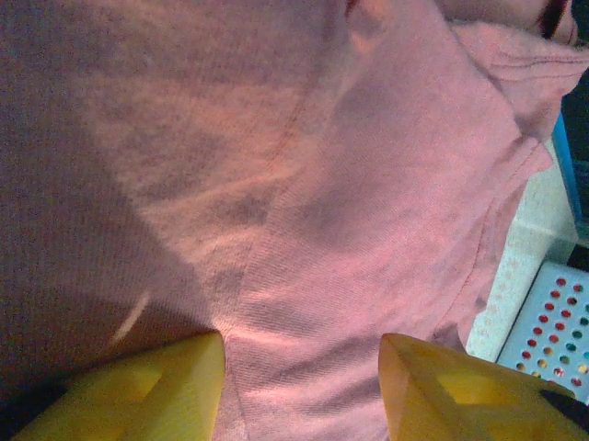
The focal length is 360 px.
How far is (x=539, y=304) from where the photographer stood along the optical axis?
386 mm

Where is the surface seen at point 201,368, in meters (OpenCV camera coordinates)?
(-0.020, 0.031, 0.075)

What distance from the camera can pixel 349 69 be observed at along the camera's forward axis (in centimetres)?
9.1

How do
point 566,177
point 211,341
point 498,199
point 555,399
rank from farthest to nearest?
point 566,177 → point 498,199 → point 211,341 → point 555,399

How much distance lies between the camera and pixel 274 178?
0.091m

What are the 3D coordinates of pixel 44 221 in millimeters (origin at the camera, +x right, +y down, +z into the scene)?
(-43, 0, 61)

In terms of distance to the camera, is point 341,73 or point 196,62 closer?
point 196,62

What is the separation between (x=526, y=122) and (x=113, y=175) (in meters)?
0.199

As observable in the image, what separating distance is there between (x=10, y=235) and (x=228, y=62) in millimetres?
50

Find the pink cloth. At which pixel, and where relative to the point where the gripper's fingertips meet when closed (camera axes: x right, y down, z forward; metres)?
(304, 230), offset (0.001, -0.031, 0.009)

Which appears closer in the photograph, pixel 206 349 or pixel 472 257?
pixel 206 349

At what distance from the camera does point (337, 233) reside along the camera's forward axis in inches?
4.31

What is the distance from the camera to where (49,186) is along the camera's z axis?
61mm

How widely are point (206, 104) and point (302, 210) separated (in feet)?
0.128

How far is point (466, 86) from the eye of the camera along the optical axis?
129mm

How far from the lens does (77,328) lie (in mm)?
70

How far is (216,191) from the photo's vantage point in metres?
0.082
